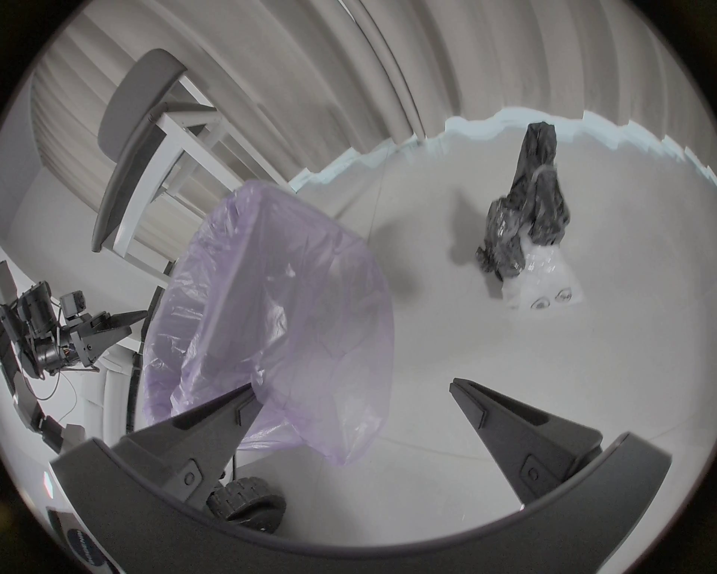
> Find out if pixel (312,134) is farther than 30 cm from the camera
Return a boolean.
True
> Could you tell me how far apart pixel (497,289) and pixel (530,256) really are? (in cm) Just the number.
8.4
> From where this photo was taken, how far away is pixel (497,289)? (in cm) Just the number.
23.2
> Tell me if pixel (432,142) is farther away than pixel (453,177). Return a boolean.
True
